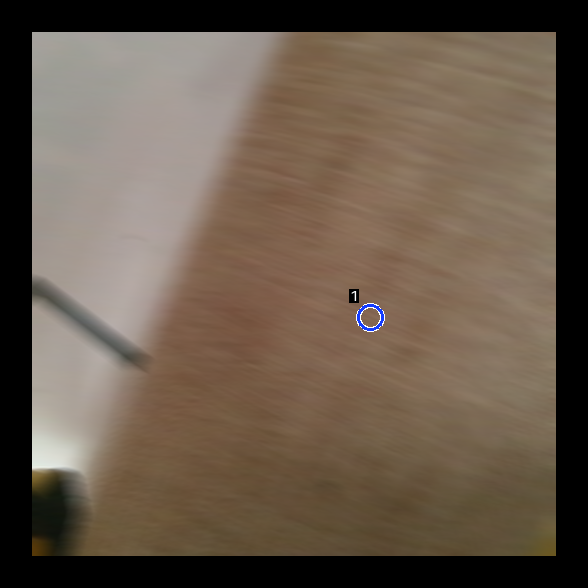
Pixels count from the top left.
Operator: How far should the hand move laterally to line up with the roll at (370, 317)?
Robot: 0.5in to the right.
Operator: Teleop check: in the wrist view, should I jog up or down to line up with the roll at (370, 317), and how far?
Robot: 1.8in up.
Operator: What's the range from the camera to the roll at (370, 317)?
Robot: 2.3in.
